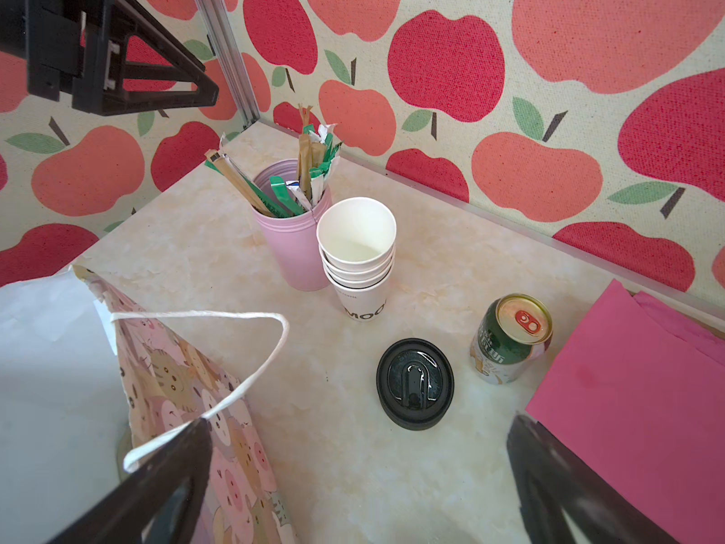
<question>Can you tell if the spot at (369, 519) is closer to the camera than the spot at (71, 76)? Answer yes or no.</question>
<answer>no</answer>
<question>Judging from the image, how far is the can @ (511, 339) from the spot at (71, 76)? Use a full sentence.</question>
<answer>From the can @ (511, 339) to the spot at (71, 76) it is 38.8 centimeters.</answer>
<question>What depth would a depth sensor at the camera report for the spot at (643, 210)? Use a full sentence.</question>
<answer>The camera sees the spot at (643, 210) at a depth of 42.1 centimeters.</answer>
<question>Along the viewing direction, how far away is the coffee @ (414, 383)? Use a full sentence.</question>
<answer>The coffee @ (414, 383) appears at a camera distance of 34.5 centimeters.</answer>
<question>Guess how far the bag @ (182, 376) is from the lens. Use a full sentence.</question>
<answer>The estimated depth of the bag @ (182, 376) from the camera is 24.8 centimeters.</answer>
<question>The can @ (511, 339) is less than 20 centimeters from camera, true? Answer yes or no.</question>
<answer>no</answer>
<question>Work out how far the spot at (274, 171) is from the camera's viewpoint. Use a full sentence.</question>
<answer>The estimated depth of the spot at (274, 171) from the camera is 41.5 centimeters.</answer>
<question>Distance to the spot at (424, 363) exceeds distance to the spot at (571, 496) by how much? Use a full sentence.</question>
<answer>With the spot at (571, 496) set to zero depth, the spot at (424, 363) sits at 28.6 centimeters.</answer>
